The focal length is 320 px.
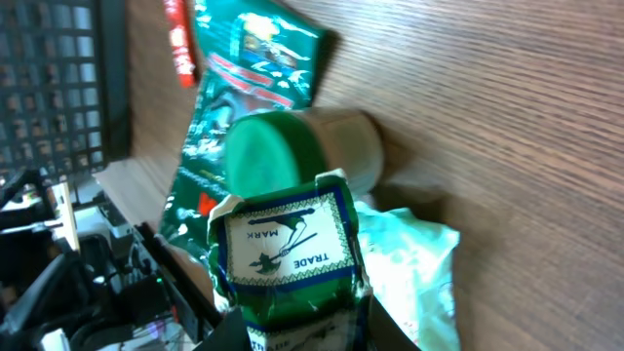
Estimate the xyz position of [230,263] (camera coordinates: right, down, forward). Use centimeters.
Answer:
(-1.7, 2.0, 6.9)

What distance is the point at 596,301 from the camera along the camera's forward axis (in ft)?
0.494

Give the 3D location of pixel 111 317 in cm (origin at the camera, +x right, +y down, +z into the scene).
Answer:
(-25.9, 18.7, 41.1)

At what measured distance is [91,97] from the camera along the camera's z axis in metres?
0.468

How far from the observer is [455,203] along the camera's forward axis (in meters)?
0.186

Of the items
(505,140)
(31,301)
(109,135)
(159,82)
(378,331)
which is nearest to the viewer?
(378,331)

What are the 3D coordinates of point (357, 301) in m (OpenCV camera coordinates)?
(0.011, 0.029, 0.072)

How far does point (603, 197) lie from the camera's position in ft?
0.462

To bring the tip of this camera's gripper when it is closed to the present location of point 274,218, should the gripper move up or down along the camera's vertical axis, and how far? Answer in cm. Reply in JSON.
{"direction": "up", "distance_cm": 2.5}

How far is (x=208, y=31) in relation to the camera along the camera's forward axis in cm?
26.8

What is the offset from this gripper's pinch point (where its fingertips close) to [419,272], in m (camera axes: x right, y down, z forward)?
(0.062, 0.019, 0.080)

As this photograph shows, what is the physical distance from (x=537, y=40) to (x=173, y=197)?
0.353 meters

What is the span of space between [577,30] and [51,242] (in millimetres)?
454

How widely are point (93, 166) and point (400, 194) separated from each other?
1.720 feet

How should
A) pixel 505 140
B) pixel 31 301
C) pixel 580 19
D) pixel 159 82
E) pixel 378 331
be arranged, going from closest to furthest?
pixel 378 331 < pixel 580 19 < pixel 505 140 < pixel 31 301 < pixel 159 82

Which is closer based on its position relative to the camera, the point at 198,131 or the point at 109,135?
the point at 198,131

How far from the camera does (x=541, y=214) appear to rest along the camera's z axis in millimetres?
158

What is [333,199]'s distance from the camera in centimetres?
7.5

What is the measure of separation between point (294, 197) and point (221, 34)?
0.737 feet

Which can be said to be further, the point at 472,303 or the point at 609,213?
the point at 472,303

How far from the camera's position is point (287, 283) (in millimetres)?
68

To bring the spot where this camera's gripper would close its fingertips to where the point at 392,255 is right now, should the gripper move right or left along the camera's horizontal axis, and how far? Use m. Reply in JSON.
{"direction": "right", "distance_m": 0.050}

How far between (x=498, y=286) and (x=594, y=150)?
0.087m

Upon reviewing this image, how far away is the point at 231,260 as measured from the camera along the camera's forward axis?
69 millimetres

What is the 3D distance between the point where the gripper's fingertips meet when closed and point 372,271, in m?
0.114

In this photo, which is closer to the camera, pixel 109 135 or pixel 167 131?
pixel 167 131

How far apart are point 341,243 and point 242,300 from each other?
0.081ft
